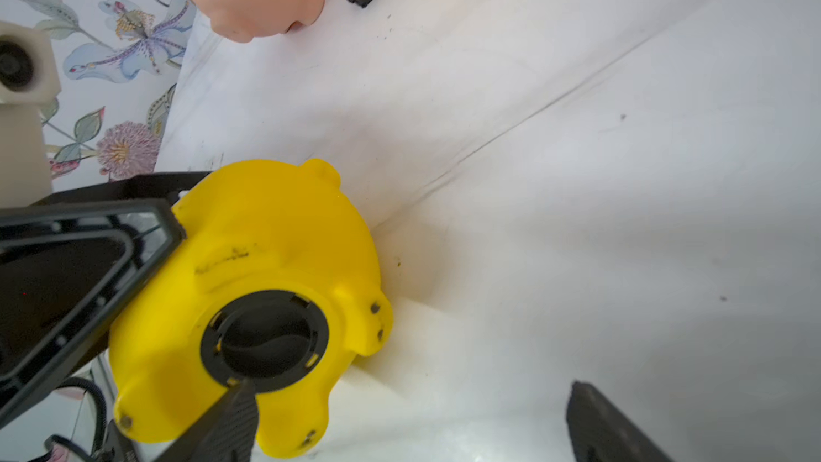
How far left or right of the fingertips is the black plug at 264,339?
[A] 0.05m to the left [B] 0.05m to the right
[A]
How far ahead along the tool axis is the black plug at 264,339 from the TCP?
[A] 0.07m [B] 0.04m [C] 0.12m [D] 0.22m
[B]
